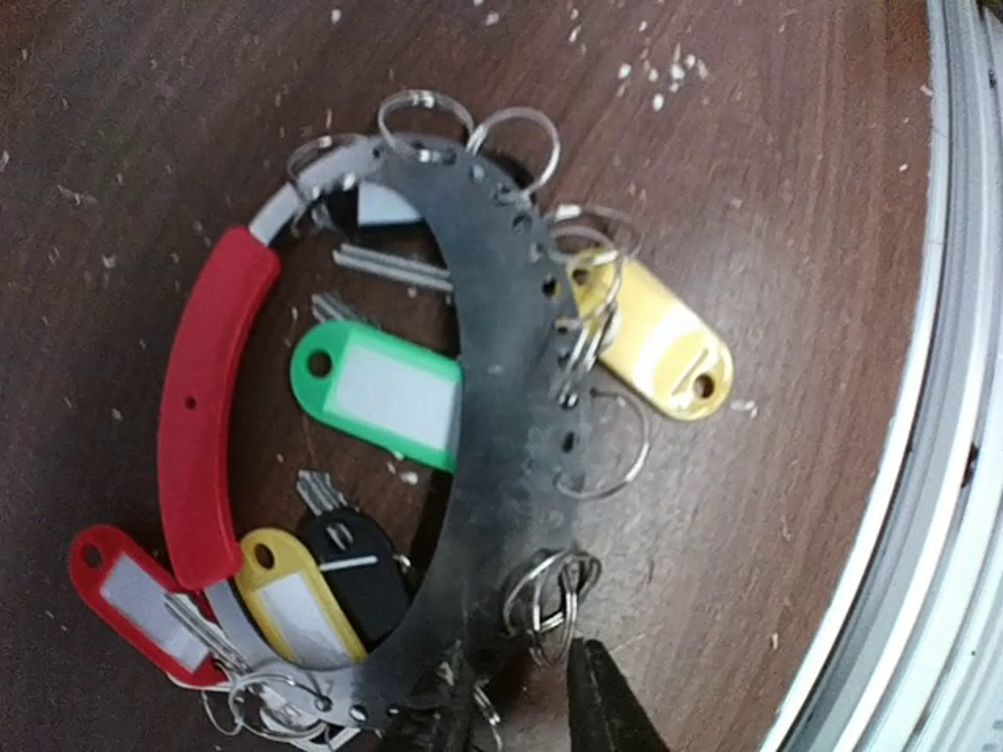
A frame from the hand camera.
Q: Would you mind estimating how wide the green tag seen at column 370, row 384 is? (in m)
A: 0.02
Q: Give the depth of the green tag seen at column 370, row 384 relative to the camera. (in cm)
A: 11
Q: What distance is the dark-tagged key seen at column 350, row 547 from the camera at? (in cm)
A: 10
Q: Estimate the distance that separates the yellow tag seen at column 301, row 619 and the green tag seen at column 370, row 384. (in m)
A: 0.05
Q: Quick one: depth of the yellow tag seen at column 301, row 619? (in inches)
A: 4
